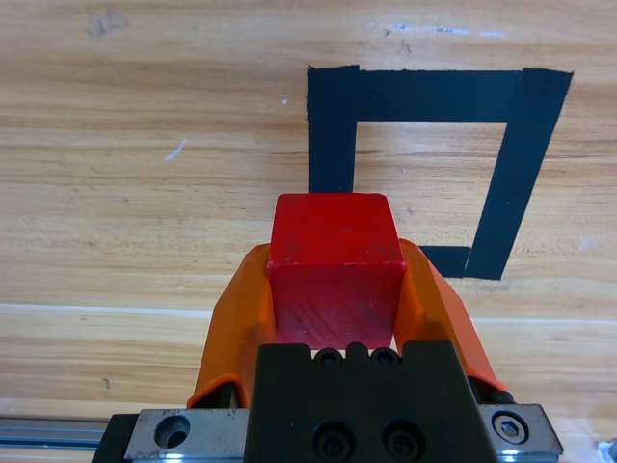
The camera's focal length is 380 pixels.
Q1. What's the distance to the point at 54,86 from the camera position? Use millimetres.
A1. 155

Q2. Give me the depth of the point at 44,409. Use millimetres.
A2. 276

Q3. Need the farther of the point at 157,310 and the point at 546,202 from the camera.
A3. point at 157,310

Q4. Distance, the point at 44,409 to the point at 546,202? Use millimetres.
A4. 352

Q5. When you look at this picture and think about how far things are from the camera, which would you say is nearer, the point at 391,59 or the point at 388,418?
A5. point at 388,418

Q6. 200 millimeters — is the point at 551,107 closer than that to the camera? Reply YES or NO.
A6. YES

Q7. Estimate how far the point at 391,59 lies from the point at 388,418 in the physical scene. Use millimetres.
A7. 129

